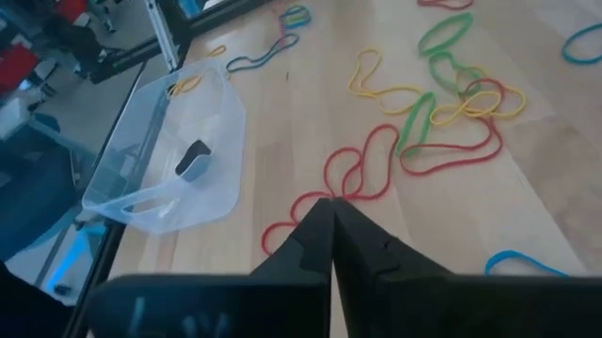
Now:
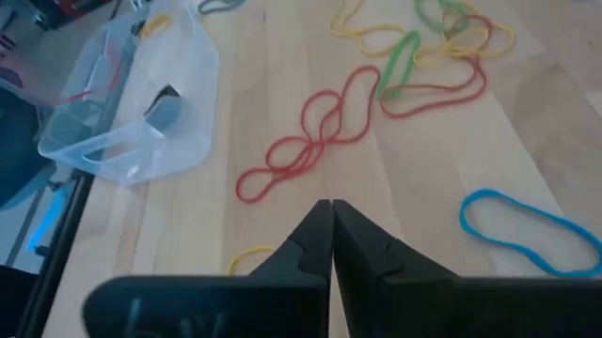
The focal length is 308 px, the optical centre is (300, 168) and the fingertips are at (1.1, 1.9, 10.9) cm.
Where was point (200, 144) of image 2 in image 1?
[228, 195]
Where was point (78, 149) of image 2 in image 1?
[119, 203]
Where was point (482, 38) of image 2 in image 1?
[495, 100]
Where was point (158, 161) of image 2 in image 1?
[188, 211]
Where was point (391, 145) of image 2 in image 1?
[412, 202]
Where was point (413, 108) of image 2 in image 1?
[432, 166]
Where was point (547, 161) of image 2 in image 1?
[571, 223]
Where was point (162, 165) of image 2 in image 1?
[191, 216]
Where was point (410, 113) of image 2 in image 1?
[430, 171]
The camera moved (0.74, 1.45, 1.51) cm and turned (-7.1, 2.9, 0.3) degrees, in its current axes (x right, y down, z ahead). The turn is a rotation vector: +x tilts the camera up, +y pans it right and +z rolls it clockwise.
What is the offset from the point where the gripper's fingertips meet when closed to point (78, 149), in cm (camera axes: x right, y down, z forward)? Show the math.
Same point in image 1: (119, 203)
Lens distortion: small
Corrected for the turn = (119, 203) rotated by (7.1, -2.9, -0.3) degrees = (99, 166)
Disparity in x = 99 − 78 = 21 px
Pixels from centre = 99 − 300 = -201 px
Depth = (focal length × move right − pixels from centre × move ahead) ÷ disparity = (308 × 0.74 − (-201) × 1.51) ÷ 21 = (227.92 − (-303.51)) ÷ 21 = 531.43 ÷ 21 = 25.3 cm
Right of the camera ≈ -18.5 cm
Down from the camera ≈ -1.6 cm
From the fingertips = (right, down, depth) − fingertips = (-18.5, -1.6, 25.3) − (1.1, 1.9, 10.9) = (-19.6, -3.5, 14.4) cm
Between the fingers? no
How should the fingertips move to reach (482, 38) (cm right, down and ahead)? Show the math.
Same point in image 1: (495, 100)
Lens distortion: small, but the shift is too small to rely on once the turn is undone
Depth ≈ 26.4 cm
Right of the camera ≈ 15.8 cm
Down from the camera ≈ -11.4 cm
From the fingertips = (right, down, depth) − fingertips = (15.8, -11.4, 26.4) − (1.1, 1.9, 10.9) = (14.7, -13.3, 15.5) cm
Between the fingers? no
